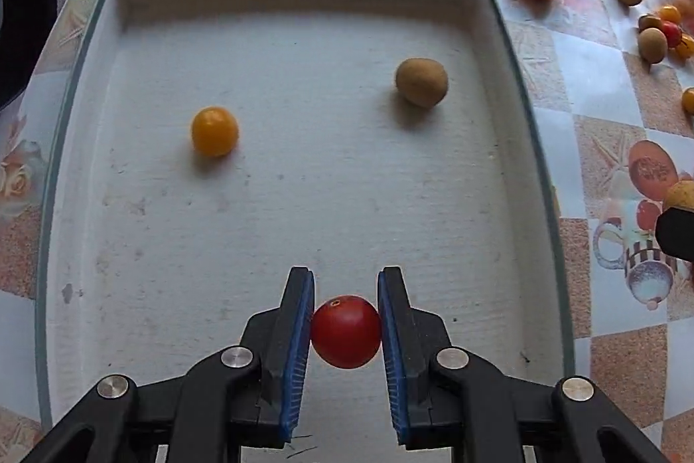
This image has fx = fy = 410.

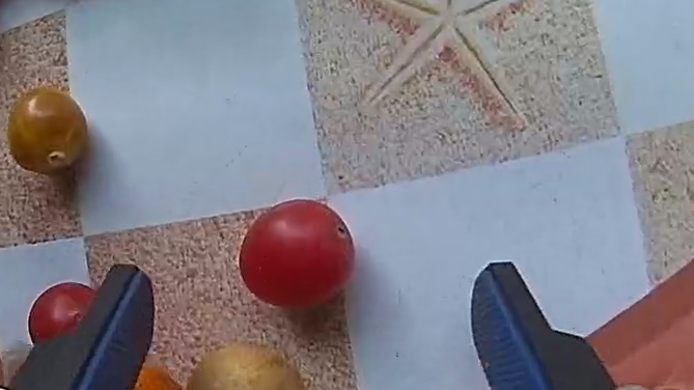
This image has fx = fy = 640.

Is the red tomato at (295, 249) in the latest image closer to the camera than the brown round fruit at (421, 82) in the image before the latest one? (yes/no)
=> Yes
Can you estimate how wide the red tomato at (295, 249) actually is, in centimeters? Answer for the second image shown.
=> 2.4 cm
